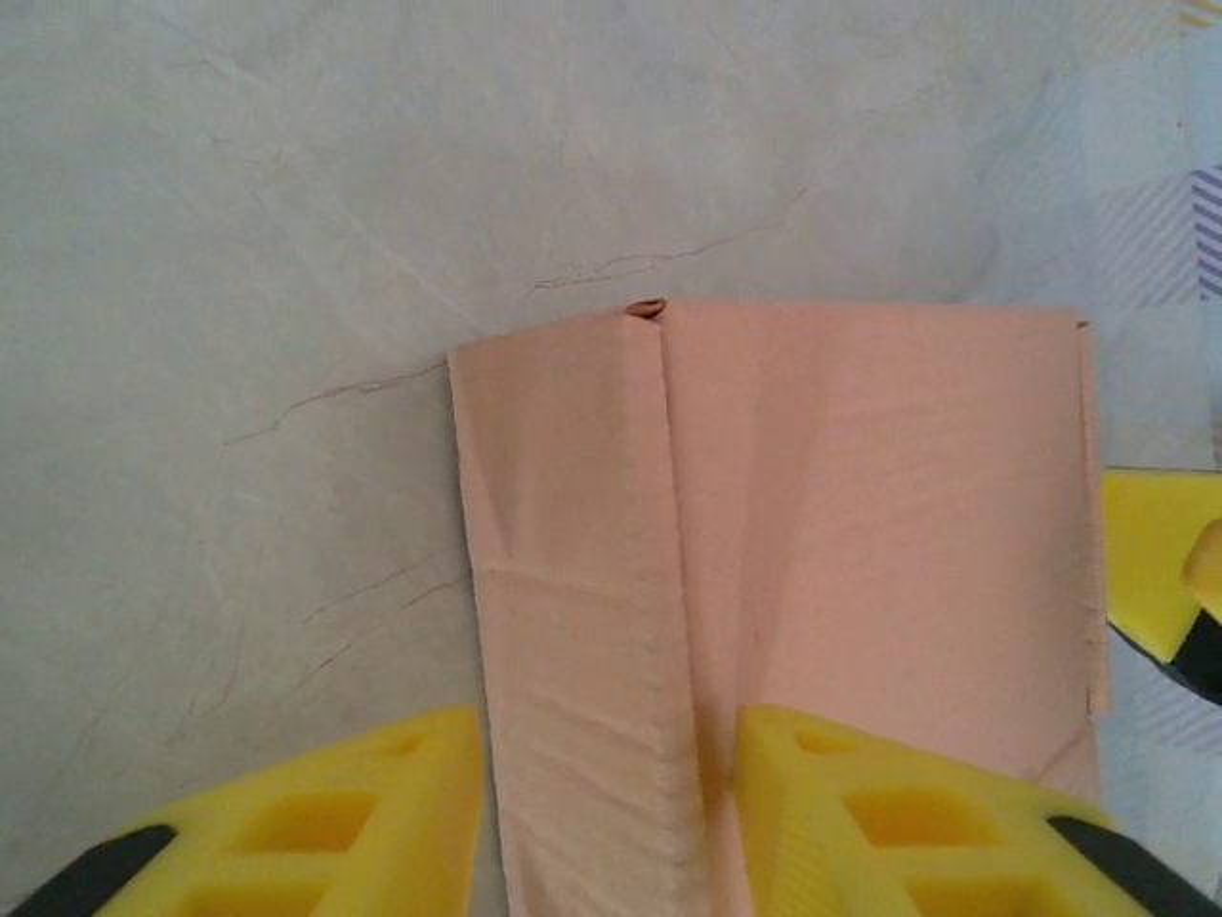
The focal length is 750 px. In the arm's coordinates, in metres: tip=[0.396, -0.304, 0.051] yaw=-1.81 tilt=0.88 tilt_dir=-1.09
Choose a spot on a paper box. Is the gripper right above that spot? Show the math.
Paper box: pixel (816, 507)
Going straight down, the gripper lands at: (606, 744)
Error right in the picture ≈ 0.031 m
Error up in the picture ≈ 0.029 m
Picture right, in the arm's axes = (cos(yaw), sin(yaw)) = (cos(-1.81), sin(-1.81)) = (-0.237, -0.972)
Picture up, in the arm's axes = (-sin(yaw), cos(yaw)) = (0.972, -0.237)
Move = error right × picture right + error up × picture up = 0.031 × (-0.237, -0.972) + 0.029 × (0.972, -0.237) = (0.021, -0.037) m
Goal = tip + move = (0.396, -0.304) + (0.021, -0.037) = (0.417, -0.341) m
Distance to move = √(0.021² + (-0.037)²) = 0.043 m
Lined up (within 0.02 m)? 0.043 ≥ 0.02, so no
